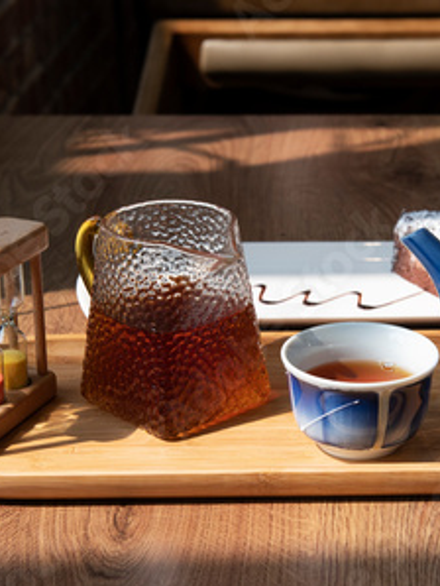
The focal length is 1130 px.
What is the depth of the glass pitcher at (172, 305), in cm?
74.0
